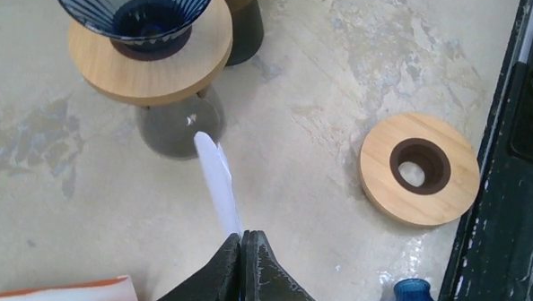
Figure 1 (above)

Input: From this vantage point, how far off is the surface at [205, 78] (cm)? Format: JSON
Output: {"estimate_cm": 27.4}
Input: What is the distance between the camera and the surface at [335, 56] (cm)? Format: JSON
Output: {"estimate_cm": 46.3}
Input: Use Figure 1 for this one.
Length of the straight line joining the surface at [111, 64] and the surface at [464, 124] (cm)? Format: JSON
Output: {"estimate_cm": 36.8}
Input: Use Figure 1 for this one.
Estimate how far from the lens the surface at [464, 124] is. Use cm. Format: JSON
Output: {"estimate_cm": 43.1}
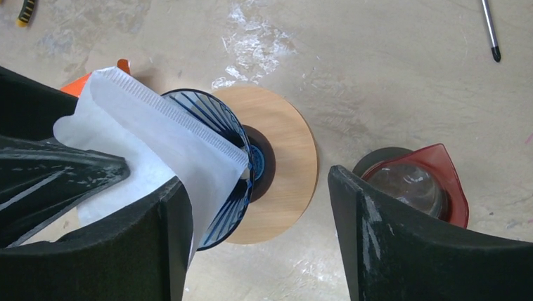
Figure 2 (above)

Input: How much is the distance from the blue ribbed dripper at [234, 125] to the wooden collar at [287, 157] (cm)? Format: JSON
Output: {"estimate_cm": 6.4}
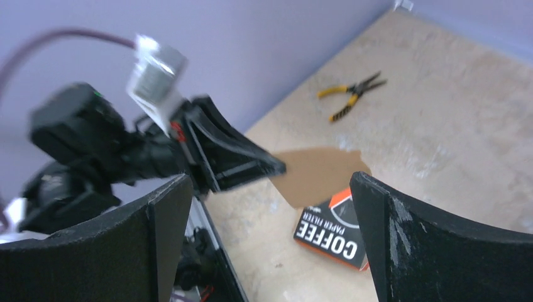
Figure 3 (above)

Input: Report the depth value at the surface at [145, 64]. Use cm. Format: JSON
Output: {"estimate_cm": 24.0}
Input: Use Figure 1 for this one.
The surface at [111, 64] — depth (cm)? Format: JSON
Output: {"estimate_cm": 27.3}
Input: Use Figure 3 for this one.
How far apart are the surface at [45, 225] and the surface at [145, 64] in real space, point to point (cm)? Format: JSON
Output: {"estimate_cm": 19.7}
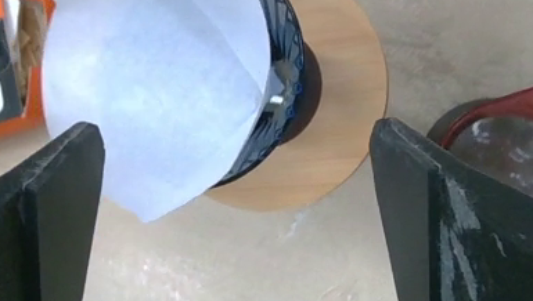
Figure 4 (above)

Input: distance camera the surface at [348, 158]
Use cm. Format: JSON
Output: {"estimate_cm": 27.7}
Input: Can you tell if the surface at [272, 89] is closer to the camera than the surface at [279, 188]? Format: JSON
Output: {"estimate": true}
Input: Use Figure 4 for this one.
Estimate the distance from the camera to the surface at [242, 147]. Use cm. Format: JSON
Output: {"estimate_cm": 19.5}
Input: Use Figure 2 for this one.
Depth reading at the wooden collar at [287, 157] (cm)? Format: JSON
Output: {"estimate_cm": 21.7}
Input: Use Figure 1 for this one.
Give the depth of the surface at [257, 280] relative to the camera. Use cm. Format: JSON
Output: {"estimate_cm": 9.2}
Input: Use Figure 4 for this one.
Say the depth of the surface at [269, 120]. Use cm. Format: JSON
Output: {"estimate_cm": 21.3}
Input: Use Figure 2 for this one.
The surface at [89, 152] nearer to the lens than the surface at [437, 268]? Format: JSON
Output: {"estimate": false}
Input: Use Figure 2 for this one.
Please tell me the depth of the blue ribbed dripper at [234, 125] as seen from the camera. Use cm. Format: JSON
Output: {"estimate_cm": 16.5}
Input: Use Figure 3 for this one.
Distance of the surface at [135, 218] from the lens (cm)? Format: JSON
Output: {"estimate_cm": 9.6}
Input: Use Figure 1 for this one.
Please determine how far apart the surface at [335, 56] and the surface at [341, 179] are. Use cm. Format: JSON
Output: {"estimate_cm": 15.5}
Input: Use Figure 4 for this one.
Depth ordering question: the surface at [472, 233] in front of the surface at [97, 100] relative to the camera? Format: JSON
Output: {"estimate": true}
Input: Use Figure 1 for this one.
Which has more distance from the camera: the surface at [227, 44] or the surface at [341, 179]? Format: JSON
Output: {"estimate": "surface at [341, 179]"}
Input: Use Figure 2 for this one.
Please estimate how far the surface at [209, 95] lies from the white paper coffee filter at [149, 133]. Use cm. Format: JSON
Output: {"estimate_cm": 3.7}
